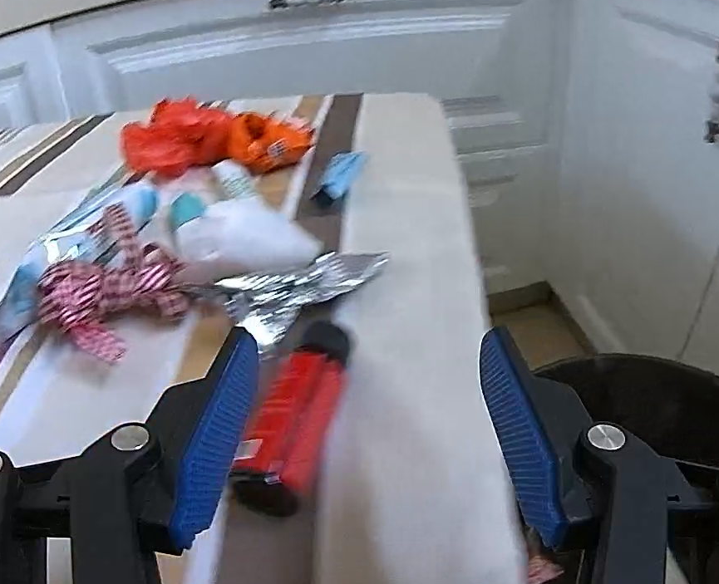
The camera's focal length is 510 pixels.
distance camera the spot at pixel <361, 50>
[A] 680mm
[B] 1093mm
[A] 680mm
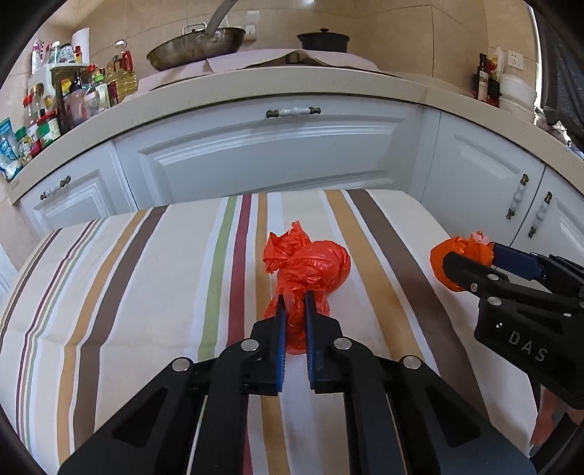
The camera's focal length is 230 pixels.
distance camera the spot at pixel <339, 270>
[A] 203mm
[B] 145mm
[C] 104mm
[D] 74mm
[B] 145mm
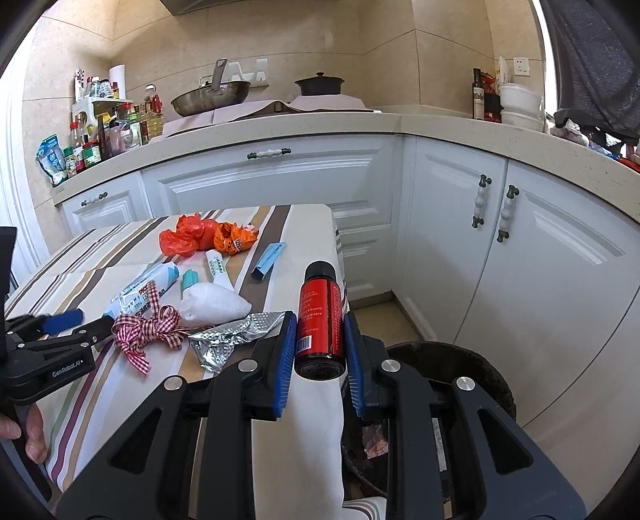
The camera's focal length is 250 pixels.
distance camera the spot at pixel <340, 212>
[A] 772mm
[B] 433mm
[A] 772mm
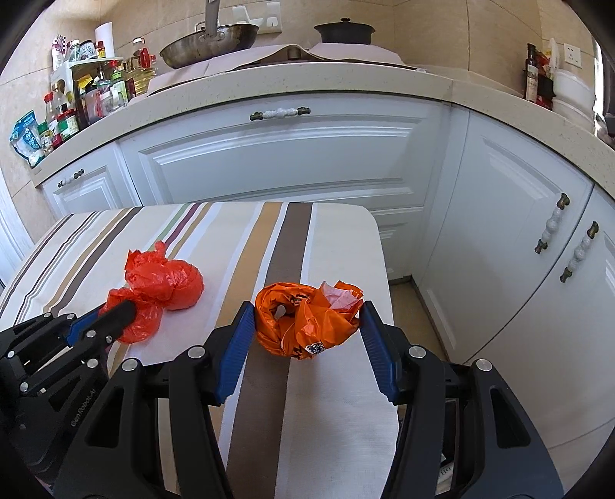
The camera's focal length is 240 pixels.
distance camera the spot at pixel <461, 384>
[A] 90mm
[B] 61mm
[B] 61mm
